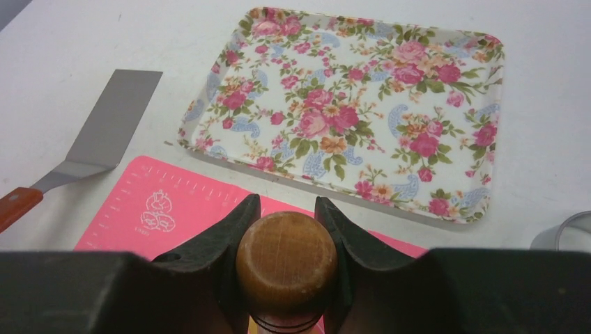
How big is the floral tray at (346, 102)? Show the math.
Real size ≈ 29.6 cm
Edges: (197, 95), (496, 131)
Size in the image = √((496 - 197)² + (131 - 95)²) = 301 px
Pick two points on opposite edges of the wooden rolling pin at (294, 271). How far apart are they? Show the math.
Real size ≈ 2.6 cm
Edges: (238, 273), (336, 271)
Size in the image = √((336 - 238)² + (273 - 271)²) = 98 px
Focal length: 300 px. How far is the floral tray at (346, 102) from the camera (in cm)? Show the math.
Depth = focal length · real size / size in the image = 300 · 29.6 / 301 = 29.5 cm
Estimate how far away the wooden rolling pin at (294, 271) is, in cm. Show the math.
Depth = focal length · real size / size in the image = 300 · 2.6 / 98 = 8.0 cm
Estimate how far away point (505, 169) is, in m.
0.263
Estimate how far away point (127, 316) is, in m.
0.038
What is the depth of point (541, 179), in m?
0.255
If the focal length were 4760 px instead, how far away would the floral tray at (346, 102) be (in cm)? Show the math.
Depth = focal length · real size / size in the image = 4760 · 29.6 / 301 = 468.1 cm
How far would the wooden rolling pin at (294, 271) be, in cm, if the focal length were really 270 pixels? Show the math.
Depth = focal length · real size / size in the image = 270 · 2.6 / 98 = 7.2 cm
